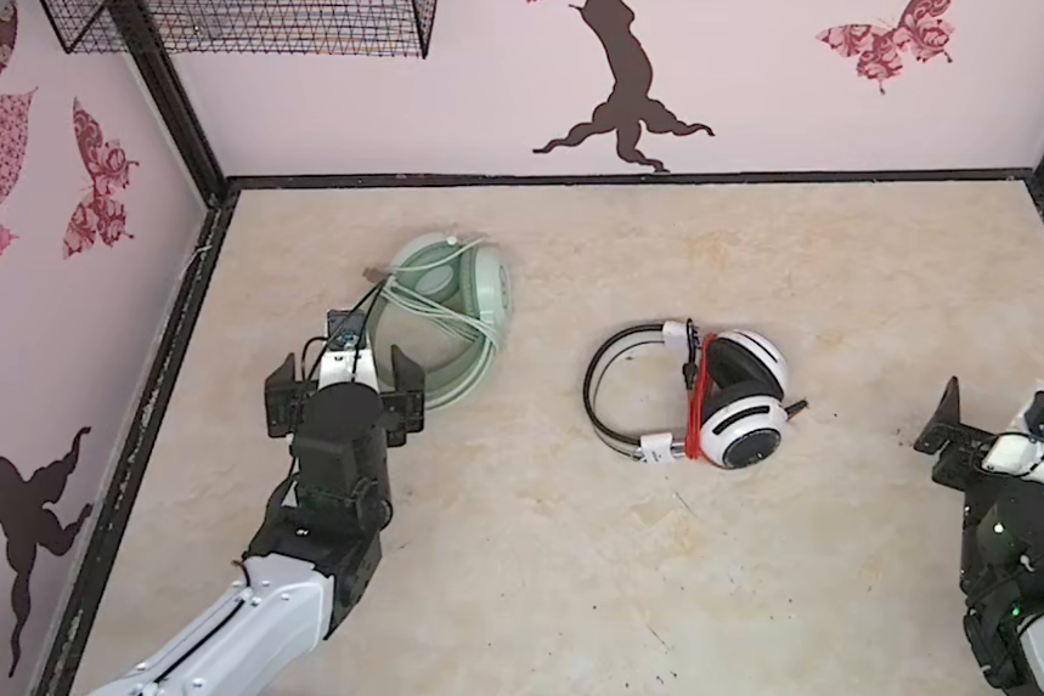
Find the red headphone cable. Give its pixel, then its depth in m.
(700, 367), 0.952 m
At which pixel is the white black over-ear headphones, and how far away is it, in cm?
(741, 406), 89.9 cm
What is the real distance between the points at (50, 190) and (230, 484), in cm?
35.1
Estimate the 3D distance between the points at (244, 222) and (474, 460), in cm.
49.9
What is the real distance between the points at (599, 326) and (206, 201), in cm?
60.5
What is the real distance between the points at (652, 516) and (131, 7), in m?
0.827
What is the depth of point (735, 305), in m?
1.103
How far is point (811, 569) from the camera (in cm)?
89.1
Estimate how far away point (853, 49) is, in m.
1.143
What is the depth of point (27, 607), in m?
0.869
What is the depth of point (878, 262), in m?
1.150
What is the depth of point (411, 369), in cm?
79.9
